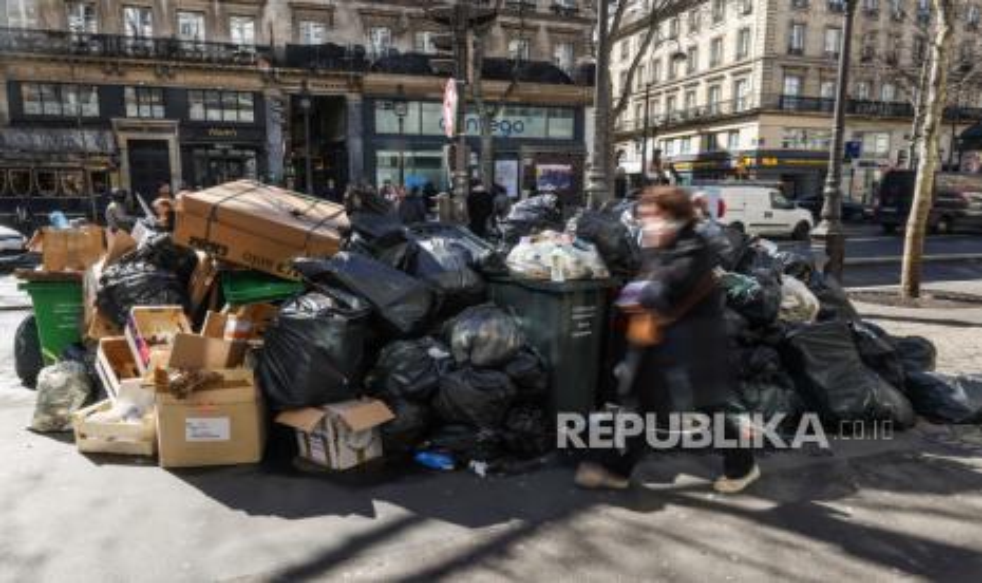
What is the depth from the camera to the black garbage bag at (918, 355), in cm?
520.7
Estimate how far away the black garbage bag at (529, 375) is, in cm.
403.5
